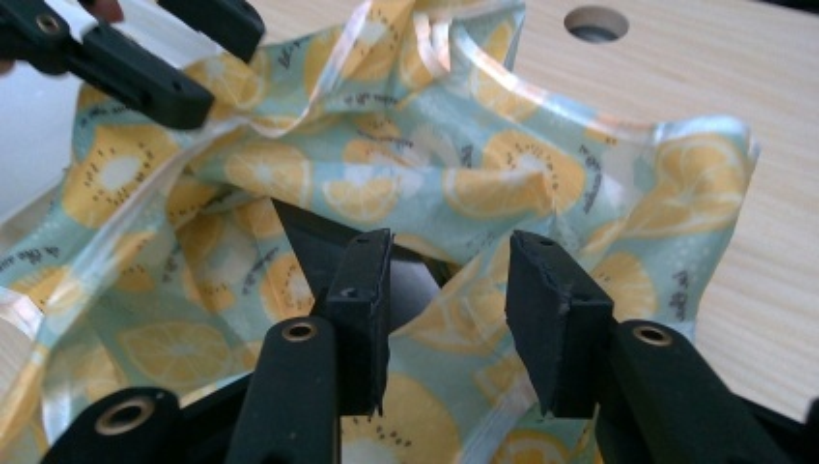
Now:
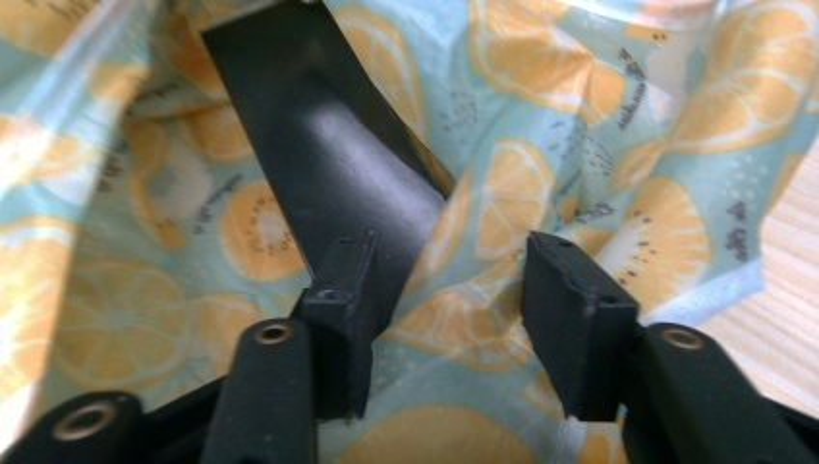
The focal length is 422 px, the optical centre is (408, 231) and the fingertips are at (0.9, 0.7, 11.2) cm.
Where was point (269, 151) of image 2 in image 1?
[296, 230]
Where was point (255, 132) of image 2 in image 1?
[286, 216]
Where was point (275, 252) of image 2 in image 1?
[303, 306]
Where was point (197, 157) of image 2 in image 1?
[245, 235]
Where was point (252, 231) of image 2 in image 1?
[285, 290]
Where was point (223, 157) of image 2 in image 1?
[263, 234]
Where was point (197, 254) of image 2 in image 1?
[244, 310]
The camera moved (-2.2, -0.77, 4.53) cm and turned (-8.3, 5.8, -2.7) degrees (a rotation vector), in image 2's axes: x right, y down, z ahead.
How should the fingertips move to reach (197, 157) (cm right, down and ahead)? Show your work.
In image 1: (245, 235)
Lens distortion: small
Corrected for the turn = (245, 235) rotated by (8.3, -5.8, 2.7) degrees = (193, 163)
Parallax in y = 163 - 157 = 6 px, too small to triangulate
Estimated depth ≈ 18.7 cm
Right of the camera = (x - centre x) × depth / focal length = (197 - 408) × 18.7 / 422 = -9.3 cm
Down from the camera = (y - centre y) × depth / focal length = (157 - 231) × 18.7 / 422 = -3.3 cm
Offset = (right, down, depth) - fingertips = (-9.3, -3.3, 18.7) - (0.9, 0.7, 11.2) = (-10.2, -4.0, 7.5) cm
Is that point where the fingertips would close? no
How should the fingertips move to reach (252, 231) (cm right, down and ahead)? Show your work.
In image 1: (285, 290)
Lens distortion: small, but the parallax is too slight for a reliable depth
Estimated depth ≈ 17.7 cm
Right of the camera = (x - centre x) × depth / focal length = (252 - 408) × 17.7 / 422 = -6.5 cm
Down from the camera = (y - centre y) × depth / focal length = (231 - 231) × 17.7 / 422 = 0.0 cm
Offset = (right, down, depth) - fingertips = (-6.5, 0.0, 17.7) - (0.9, 0.7, 11.2) = (-7.4, -0.7, 6.5) cm
Is that point where the fingertips would close? no
